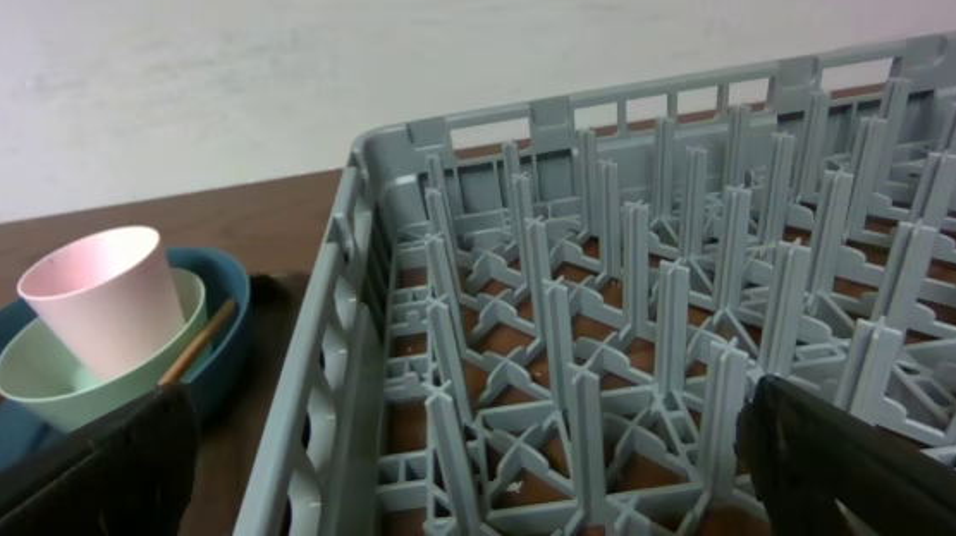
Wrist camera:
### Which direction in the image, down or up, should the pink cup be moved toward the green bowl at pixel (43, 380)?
Down

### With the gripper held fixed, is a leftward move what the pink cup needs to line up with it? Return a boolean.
False

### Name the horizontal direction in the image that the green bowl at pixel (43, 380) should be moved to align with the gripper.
Right

